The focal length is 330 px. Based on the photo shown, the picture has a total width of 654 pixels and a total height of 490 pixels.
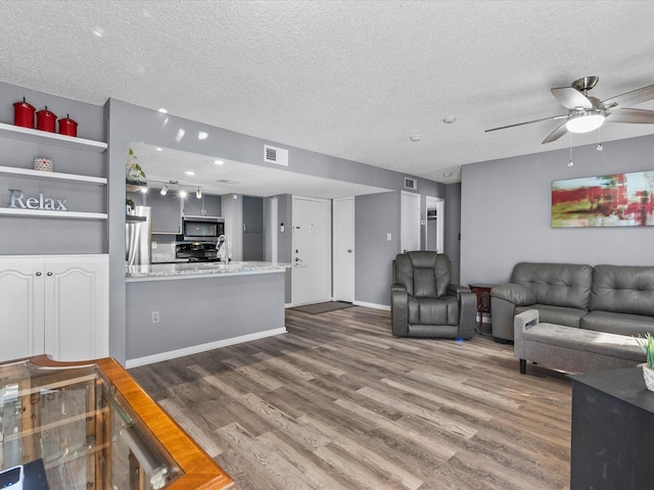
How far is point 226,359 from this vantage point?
3451 millimetres

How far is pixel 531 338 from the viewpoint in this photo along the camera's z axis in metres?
2.92

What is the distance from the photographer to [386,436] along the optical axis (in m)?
2.07

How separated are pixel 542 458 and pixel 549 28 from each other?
7.97 ft

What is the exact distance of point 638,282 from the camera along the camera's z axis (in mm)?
3580

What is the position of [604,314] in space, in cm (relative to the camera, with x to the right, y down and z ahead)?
(281, 71, 338)

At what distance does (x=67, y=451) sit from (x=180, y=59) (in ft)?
7.41

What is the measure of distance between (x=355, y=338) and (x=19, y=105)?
153 inches

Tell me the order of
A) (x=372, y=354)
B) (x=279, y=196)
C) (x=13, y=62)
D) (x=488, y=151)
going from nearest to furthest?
(x=13, y=62), (x=372, y=354), (x=488, y=151), (x=279, y=196)

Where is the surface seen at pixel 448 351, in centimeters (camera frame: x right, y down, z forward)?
(135, 119, 371)

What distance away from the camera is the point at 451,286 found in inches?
179

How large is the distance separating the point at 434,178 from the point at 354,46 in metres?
4.70

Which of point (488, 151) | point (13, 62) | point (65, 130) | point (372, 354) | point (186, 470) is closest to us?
point (186, 470)

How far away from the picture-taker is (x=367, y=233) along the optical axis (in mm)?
6340

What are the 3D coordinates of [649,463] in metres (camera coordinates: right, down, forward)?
(1.12, 0.76, 1.16)

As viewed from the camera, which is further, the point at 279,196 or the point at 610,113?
the point at 279,196

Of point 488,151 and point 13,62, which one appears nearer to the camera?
point 13,62

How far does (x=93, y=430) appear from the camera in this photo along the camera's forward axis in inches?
47.4

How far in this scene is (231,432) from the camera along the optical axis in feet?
6.97

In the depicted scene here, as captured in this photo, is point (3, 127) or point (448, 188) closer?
point (3, 127)

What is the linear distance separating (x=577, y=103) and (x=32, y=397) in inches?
141

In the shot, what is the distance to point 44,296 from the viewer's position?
8.38 ft

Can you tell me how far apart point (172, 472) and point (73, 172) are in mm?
3095
